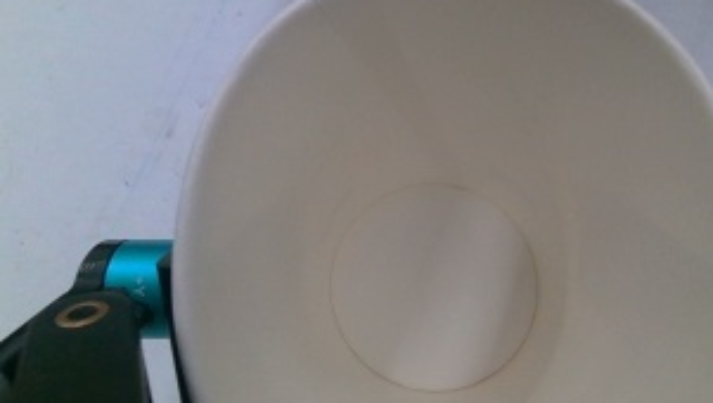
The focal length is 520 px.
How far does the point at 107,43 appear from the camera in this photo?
0.266 metres

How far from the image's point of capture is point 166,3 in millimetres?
270

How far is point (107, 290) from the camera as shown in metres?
0.073

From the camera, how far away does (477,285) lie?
10.8 centimetres

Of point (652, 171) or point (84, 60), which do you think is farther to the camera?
point (84, 60)

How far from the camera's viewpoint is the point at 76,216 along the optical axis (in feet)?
0.758

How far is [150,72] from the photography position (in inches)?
10.04

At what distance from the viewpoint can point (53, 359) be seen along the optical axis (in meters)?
0.058

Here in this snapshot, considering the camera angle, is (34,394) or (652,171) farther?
(652,171)

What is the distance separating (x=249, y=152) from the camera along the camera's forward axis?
0.079 meters

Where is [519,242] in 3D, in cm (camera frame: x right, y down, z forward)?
(3.6, 0.9, 11.0)

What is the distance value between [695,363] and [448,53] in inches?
2.32

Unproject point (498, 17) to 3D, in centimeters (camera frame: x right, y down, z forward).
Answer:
(2.3, -2.9, 8.0)

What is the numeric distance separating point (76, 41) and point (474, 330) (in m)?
0.258

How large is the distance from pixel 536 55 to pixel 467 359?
0.196 ft

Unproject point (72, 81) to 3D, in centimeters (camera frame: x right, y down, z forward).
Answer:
(-13.9, -5.9, 26.0)

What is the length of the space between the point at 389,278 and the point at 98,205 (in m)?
0.171

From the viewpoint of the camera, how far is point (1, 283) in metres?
0.225

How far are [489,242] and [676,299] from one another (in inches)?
1.75

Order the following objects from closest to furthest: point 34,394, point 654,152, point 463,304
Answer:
point 34,394
point 654,152
point 463,304

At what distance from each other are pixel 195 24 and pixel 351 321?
0.207 m

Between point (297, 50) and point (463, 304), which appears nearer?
point (297, 50)

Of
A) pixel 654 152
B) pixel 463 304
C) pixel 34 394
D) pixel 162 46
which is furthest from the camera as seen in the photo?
pixel 162 46
